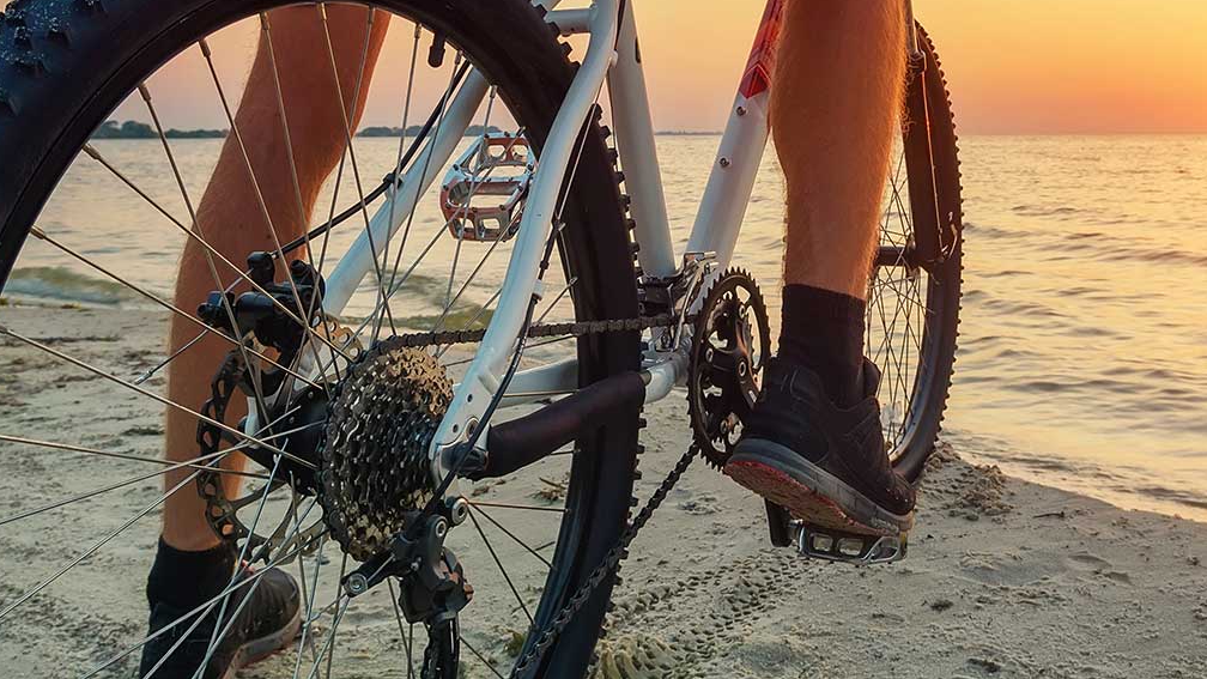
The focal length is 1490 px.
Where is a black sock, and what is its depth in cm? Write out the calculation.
Position in the image: (825, 337)
Edges: (799, 285), (856, 400)
Size in the image = sqrt((856 - 799)^2 + (400 - 285)^2) = 128 px
Physical size ≈ 11.6 cm
Distance from the camera = focal length * physical size / size in the image = 1490 * 11.6 / 128 = 135.0 cm
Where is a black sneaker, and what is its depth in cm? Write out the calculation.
Position in the image: (822, 455)
Edges: (760, 401), (908, 529)
Size in the image = sqrt((908 - 760)^2 + (529 - 401)^2) = 196 px
Physical size ≈ 17.4 cm
Distance from the camera = focal length * physical size / size in the image = 1490 * 17.4 / 196 = 132.3 cm
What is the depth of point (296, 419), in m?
1.07
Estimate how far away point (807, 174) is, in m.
1.39
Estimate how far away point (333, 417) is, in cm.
105.6
